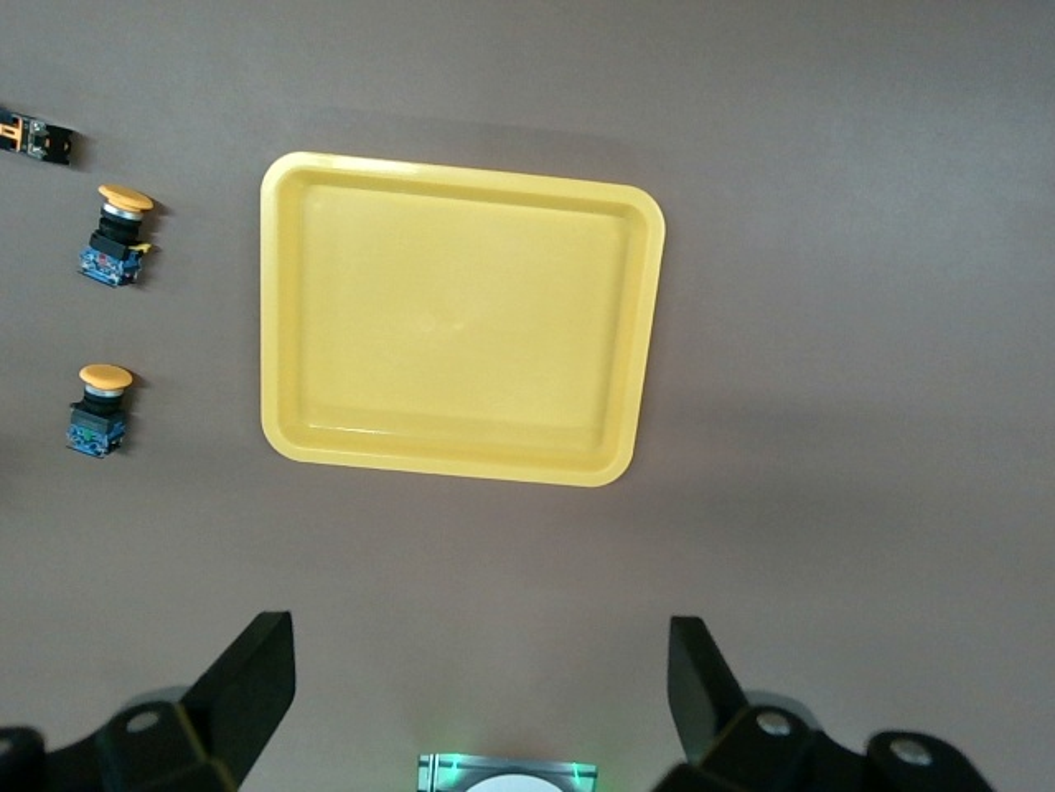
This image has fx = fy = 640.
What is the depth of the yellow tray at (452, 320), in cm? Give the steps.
Physical span ≈ 33.6 cm
Opposite edges: (261, 303), (650, 341)
Span in pixels = √((650 − 261)² + (341 − 303)²) = 391 px
Distance = focal length × physical span / span in pixels = 640 × 33.6 / 391 = 55.0 cm
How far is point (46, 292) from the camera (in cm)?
56.3
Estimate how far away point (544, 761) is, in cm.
69.7
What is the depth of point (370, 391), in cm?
59.0
